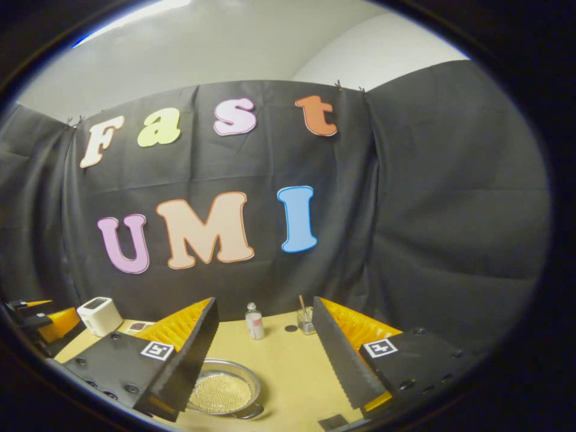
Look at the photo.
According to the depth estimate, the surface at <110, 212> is 0.58 m from the camera.
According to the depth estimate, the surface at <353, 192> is 0.88 m from the camera.
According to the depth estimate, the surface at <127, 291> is 0.60 m from the camera.
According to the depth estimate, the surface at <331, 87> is 0.93 m from the camera.
